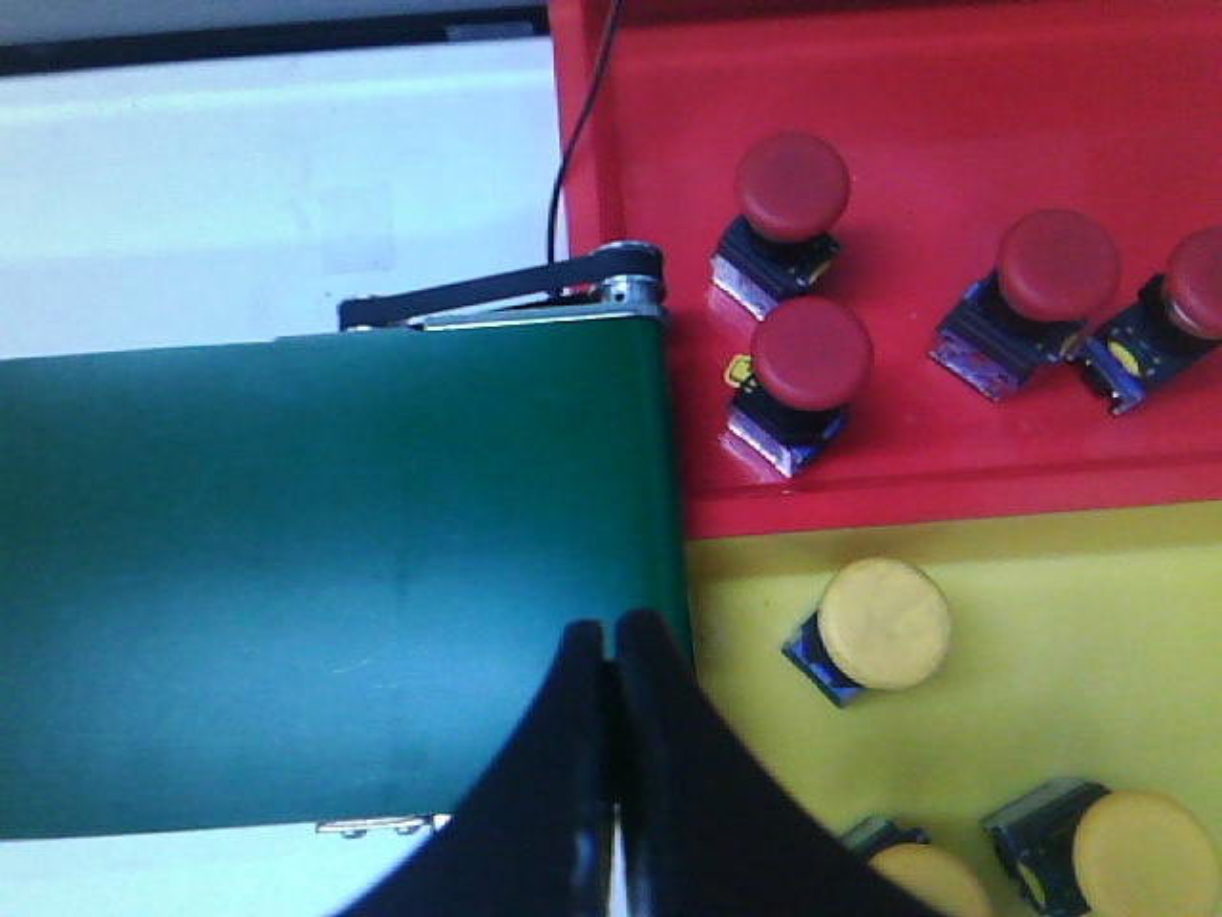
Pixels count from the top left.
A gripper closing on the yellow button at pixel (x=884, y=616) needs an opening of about 3.7 cm.
